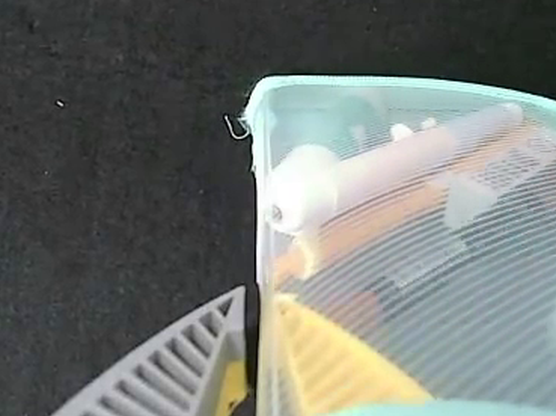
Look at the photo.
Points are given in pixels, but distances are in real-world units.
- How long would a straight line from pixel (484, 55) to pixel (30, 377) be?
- 7.9 inches
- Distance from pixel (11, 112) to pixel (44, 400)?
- 4.2 inches
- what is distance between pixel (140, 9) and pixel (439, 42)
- 4.0 inches
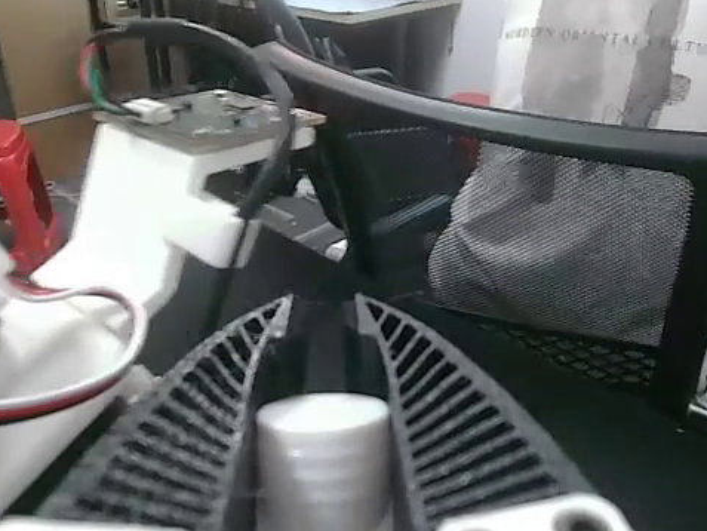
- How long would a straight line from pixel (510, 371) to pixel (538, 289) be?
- 6.2 inches
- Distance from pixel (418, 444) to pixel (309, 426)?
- 0.7 inches
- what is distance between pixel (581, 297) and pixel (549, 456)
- 22.3 inches
